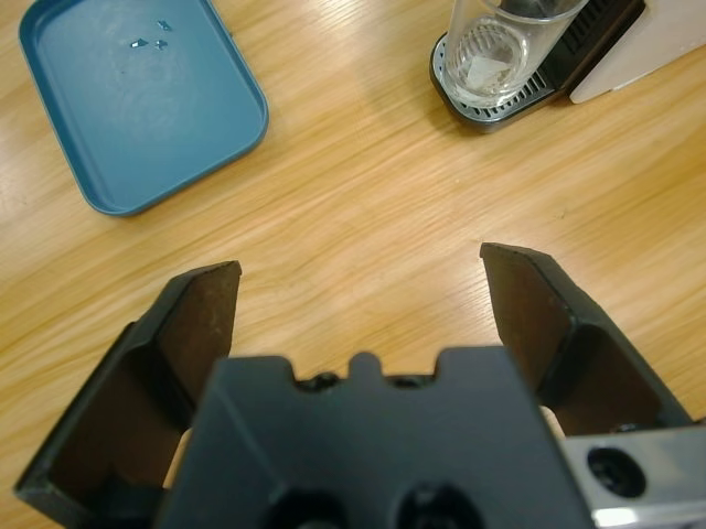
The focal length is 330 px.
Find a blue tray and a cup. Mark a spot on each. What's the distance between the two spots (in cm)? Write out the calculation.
Blue tray: at (156, 101), depth ≈ 28.1 cm
Cup: at (499, 39), depth ≈ 18.5 cm
Offset in the image plane ≈ 25.6 cm
Depth offset = 28.1 - 18.5 = 9.6 cm
Straight-line distance = √(offset in the image plane² + depth offset²) = √(25.6² + 9.6²) = 27.3 cm
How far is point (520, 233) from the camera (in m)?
0.265
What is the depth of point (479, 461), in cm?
4.2
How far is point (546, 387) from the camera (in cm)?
8.6
